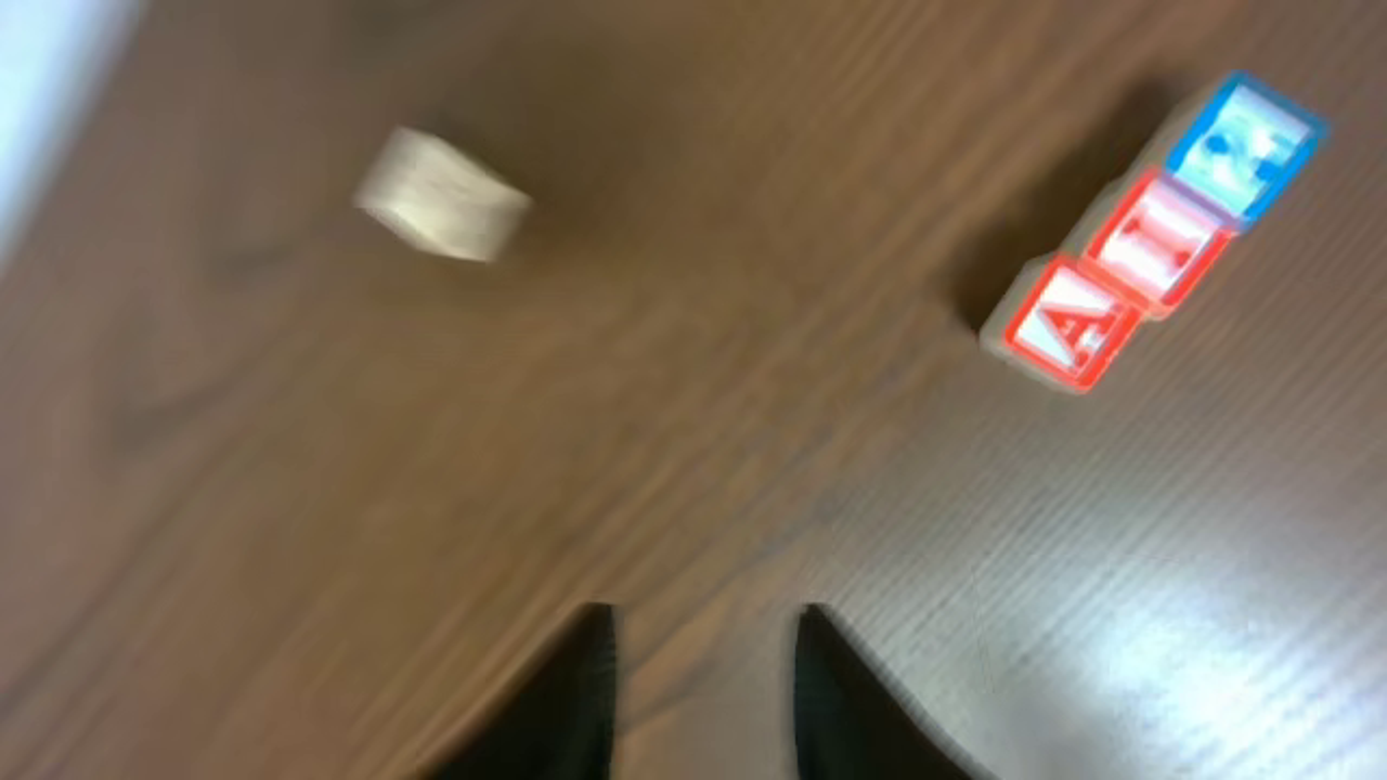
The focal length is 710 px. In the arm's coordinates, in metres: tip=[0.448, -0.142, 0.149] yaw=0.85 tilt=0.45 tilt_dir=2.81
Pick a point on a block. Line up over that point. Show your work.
Block: pixel (430, 193)
Spot straight below the gripper: (775, 467)
Offset right in the picture ≈ -0.114 m
Offset up in the picture ≈ 0.092 m
Picture right, in the arm's axes = (cos(yaw), sin(yaw)) = (cos(0.85), sin(0.85)) = (0.660, 0.751)
Picture up, in the arm's axes = (-sin(yaw), cos(yaw)) = (-0.751, 0.660)
Move = offset right × picture right + offset up × picture up = -0.114 × (0.660, 0.751) + 0.092 × (-0.751, 0.660) = (-0.144, -0.025) m
Target = tip + move = (0.448, -0.142) + (-0.144, -0.025) = (0.304, -0.167) m
Length of the move = √((-0.144)² + (-0.025)²) = 0.146 m
Already lined up (within 0.02 m)? 0.146 ≥ 0.02, so no
